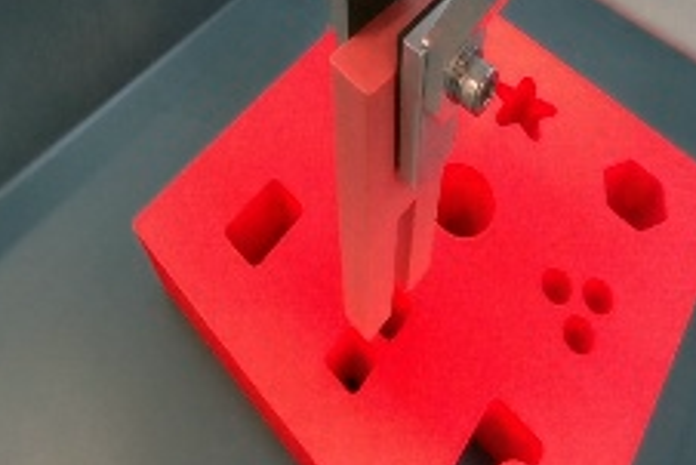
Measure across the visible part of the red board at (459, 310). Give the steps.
Real size ≈ 23.0 cm
Edge pixels: (306, 464), (644, 127)
Size in pixels = sqrt((644 - 306)^2 + (464 - 127)^2) = 477 px
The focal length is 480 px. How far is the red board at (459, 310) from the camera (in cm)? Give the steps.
Depth = focal length * real size / size in pixels = 480 * 23.0 / 477 = 23.1 cm
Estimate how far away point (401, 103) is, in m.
0.127
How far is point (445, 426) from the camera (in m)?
0.201
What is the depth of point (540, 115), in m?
0.285
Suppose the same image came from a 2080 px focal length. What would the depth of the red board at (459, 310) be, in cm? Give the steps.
Depth = focal length * real size / size in pixels = 2080 * 23.0 / 477 = 100.3 cm
